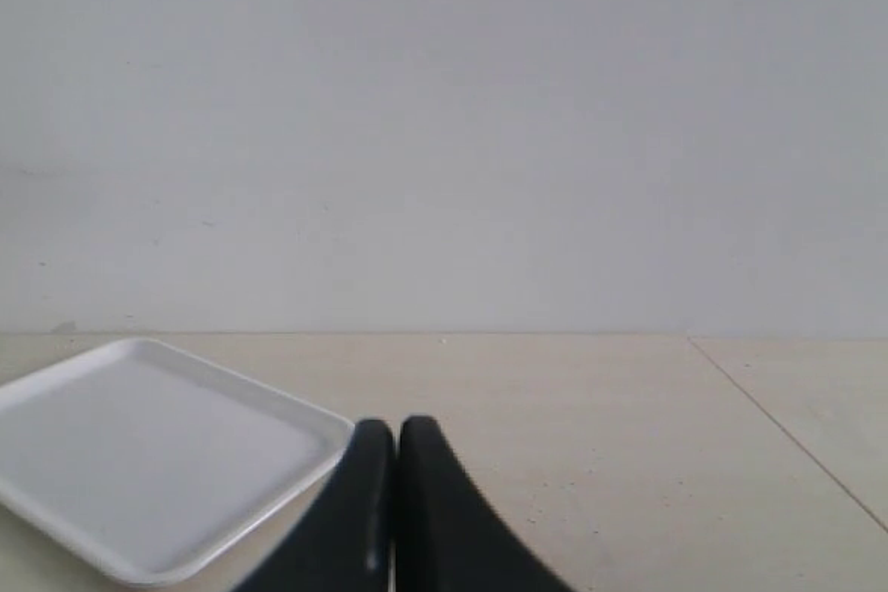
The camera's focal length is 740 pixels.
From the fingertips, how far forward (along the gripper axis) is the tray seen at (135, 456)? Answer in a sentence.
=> Ignoring sideways offset, the tray seen at (135, 456) is ahead of the fingertips along the approach axis by 33.1 centimetres.
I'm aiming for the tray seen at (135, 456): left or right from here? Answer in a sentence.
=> The side of the gripper that the tray seen at (135, 456) is on is the left.
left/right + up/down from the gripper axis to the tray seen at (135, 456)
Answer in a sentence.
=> In the gripper frame, pointing the fingers straight at the tray seen at (135, 456) calls for a shift of 17.5 centimetres left and 22.2 centimetres down.
